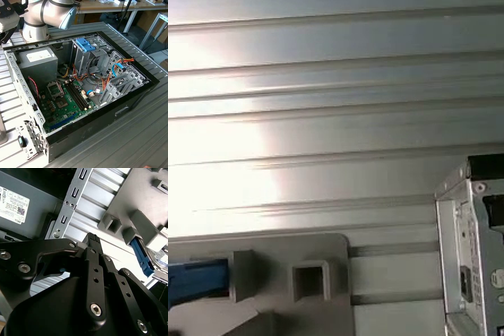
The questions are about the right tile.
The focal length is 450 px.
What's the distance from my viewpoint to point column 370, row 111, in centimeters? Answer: The depth is 38.5 cm.
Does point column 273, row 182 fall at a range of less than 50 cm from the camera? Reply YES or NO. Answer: YES
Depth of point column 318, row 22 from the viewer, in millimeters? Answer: Somewhere near 402 mm.
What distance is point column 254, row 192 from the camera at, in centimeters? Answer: It's 38.9 cm away.
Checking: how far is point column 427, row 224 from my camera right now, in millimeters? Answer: It's about 365 mm away.
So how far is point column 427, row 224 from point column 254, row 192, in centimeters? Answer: Close to 14.7 cm.
